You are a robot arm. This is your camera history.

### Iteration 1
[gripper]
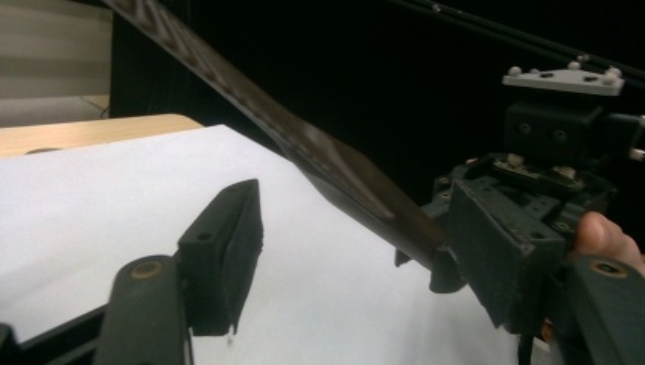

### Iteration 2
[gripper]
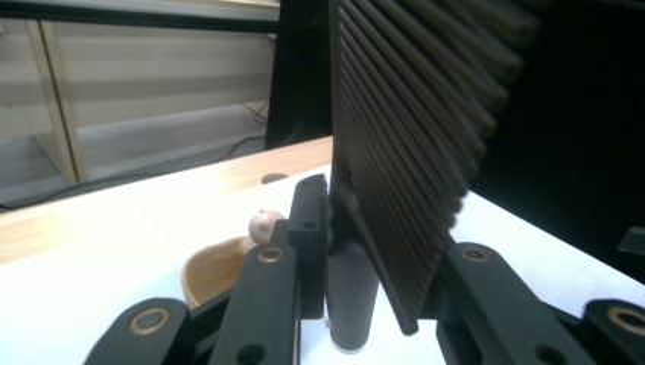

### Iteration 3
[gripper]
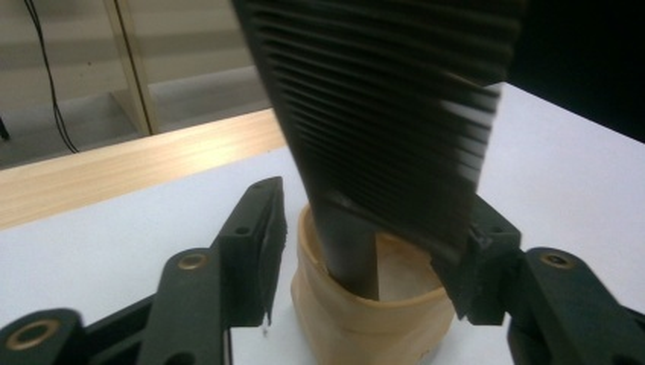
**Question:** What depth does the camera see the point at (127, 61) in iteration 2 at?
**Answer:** 1232 mm.

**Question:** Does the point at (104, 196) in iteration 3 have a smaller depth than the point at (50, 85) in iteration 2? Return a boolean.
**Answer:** True

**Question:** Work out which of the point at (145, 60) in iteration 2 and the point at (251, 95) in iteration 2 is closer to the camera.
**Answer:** The point at (145, 60) in iteration 2.

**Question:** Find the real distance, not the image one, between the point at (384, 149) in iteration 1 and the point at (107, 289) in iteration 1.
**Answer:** 897 mm.

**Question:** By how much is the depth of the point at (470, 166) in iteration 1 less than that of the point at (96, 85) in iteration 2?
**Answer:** 982 mm.

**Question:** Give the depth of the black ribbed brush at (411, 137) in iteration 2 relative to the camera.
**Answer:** 59 mm.

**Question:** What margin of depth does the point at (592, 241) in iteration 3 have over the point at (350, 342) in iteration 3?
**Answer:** 128 mm.

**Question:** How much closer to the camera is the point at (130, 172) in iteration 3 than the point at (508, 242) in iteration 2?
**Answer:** 158 mm.

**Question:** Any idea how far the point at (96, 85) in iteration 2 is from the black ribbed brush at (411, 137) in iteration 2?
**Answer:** 1463 mm.

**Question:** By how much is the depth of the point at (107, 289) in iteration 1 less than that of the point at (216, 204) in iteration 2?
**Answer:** 156 mm.

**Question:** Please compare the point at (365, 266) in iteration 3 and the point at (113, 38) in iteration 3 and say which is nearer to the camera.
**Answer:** The point at (365, 266) in iteration 3.

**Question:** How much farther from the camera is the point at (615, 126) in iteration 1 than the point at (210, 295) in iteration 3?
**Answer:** 115 mm.

